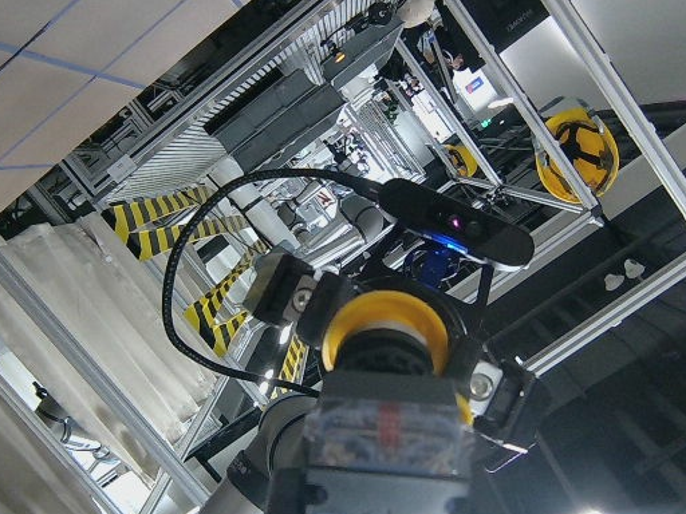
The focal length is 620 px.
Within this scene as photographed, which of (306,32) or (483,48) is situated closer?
(483,48)

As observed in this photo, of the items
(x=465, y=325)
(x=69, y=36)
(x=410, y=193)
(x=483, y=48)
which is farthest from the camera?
(x=483, y=48)

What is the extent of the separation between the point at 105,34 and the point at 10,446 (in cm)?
175.4

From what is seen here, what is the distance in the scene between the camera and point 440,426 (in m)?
0.130

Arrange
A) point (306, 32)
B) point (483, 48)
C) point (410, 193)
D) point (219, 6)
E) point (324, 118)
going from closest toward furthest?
point (410, 193)
point (219, 6)
point (483, 48)
point (306, 32)
point (324, 118)

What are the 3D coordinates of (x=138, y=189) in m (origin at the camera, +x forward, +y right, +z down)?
(2.237, -0.737, -0.244)

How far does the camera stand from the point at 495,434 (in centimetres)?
22.3

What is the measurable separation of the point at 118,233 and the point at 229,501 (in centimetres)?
161.1

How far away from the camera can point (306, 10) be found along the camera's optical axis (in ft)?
6.000

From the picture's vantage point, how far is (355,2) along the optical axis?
6.630 ft

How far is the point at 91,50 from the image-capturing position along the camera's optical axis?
91.1 cm

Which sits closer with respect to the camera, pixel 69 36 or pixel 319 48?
pixel 69 36

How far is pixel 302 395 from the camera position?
0.545 m

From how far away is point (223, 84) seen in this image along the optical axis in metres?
1.842

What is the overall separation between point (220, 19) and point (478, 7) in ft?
4.508

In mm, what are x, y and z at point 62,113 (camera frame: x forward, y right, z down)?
(1052, -476, -244)

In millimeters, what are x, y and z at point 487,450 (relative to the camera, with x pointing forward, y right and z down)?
(240, 56, 75)

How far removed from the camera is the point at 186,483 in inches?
55.16

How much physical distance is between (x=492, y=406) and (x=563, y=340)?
112.1cm

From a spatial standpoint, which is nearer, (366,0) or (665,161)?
(665,161)

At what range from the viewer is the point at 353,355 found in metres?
0.182

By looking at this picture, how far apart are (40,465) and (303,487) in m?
2.381

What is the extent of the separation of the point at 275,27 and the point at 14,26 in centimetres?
121.5
